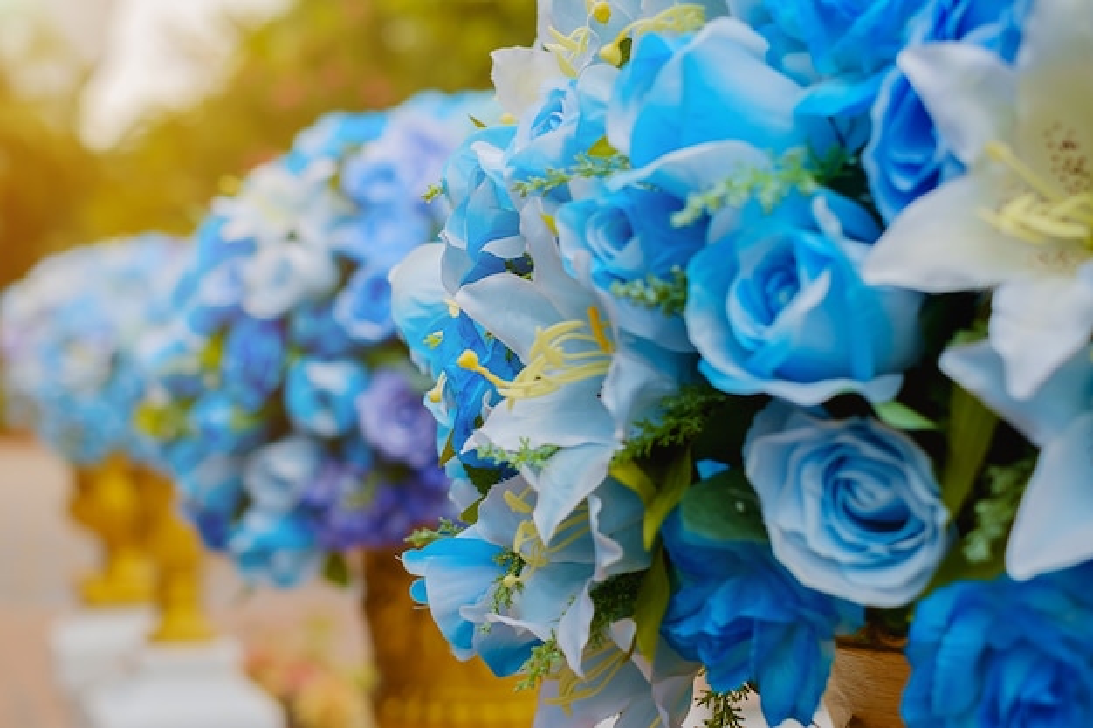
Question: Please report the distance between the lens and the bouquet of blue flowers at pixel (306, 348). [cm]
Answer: 211.7

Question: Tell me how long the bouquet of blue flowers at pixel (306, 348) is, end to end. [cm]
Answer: 43.0

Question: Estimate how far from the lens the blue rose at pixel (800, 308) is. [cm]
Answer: 89.0

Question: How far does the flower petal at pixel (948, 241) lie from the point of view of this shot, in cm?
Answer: 87.2

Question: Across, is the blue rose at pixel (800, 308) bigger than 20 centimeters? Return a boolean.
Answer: False

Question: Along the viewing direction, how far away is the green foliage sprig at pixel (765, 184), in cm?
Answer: 90.8

